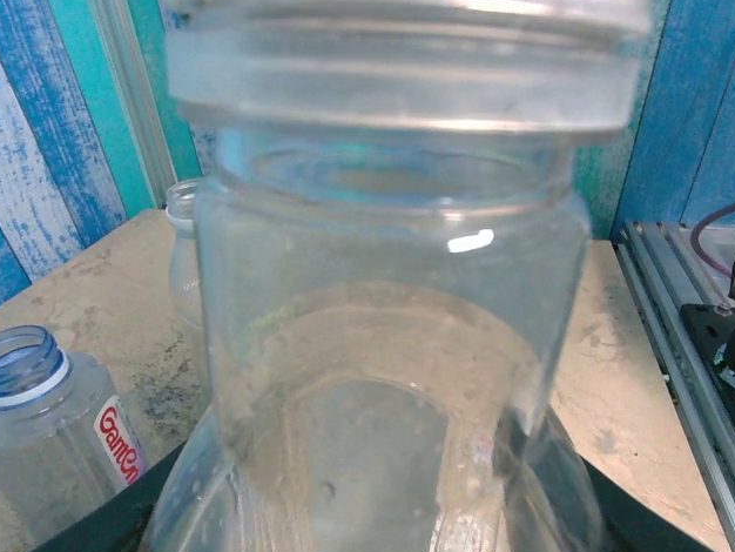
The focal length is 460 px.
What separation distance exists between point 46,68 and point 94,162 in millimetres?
131

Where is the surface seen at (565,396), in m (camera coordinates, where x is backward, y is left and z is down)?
(-0.378, -0.164, 0.100)

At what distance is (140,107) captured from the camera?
0.715 meters

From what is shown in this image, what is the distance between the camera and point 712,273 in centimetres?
51.9

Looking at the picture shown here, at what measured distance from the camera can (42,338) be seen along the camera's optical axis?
18.8 cm

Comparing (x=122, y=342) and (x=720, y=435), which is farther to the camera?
(x=122, y=342)

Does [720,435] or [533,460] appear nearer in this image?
[533,460]

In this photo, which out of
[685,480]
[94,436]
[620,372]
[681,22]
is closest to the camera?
[94,436]

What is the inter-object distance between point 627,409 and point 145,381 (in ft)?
1.364

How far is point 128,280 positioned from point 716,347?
635 mm

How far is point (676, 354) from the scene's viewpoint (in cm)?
42.7

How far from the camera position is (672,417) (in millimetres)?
355

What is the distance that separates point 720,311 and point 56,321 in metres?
0.691

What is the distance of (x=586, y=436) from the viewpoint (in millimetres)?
344

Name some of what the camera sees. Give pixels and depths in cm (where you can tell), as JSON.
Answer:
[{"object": "clear bottle", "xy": [182, 261]}, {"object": "labelled bottle", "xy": [47, 435], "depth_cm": 17.9}]

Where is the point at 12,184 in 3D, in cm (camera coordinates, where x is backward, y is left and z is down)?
(-55.5, 43.5, -11.1)

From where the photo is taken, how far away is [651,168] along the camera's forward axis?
1.945 feet

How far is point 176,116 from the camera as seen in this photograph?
72.8 cm
